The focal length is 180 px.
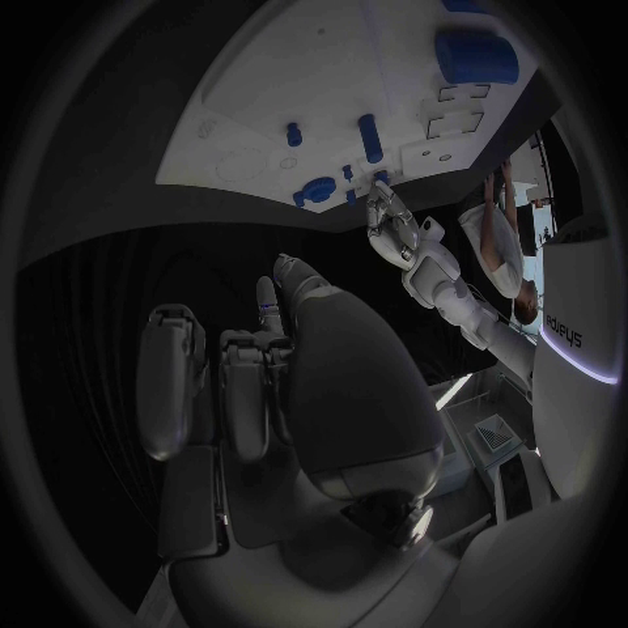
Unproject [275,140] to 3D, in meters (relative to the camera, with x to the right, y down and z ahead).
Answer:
(-0.032, -0.132, 0.134)

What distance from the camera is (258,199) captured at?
0.284 m

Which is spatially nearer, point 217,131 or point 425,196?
point 217,131

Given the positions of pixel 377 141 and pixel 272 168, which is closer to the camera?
pixel 377 141

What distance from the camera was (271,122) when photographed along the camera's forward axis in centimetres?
11.1

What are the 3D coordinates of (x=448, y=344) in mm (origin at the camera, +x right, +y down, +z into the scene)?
(978, 174, 1004)

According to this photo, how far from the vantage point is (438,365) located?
1.038m

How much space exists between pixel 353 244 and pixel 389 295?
0.329 meters

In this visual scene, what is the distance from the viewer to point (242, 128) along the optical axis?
4.75 inches

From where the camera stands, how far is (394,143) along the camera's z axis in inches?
7.21

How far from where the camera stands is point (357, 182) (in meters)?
0.302

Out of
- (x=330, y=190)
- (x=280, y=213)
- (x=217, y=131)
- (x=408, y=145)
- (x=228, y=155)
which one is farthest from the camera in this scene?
(x=280, y=213)

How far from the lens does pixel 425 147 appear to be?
177mm

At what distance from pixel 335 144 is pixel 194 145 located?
14.5cm

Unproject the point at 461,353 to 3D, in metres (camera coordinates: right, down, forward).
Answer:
(1.127, 0.238, 1.003)

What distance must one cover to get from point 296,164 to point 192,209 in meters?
0.173

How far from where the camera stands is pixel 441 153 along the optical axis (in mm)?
187

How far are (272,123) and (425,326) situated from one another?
3.960 feet

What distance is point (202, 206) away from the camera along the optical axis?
0.230 m

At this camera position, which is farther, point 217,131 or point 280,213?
point 280,213

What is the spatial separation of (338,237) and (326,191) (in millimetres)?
708

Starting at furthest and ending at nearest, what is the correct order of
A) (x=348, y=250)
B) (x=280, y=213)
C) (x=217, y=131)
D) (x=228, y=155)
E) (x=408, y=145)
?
(x=348, y=250) → (x=280, y=213) → (x=408, y=145) → (x=228, y=155) → (x=217, y=131)

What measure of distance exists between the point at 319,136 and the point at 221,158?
106mm
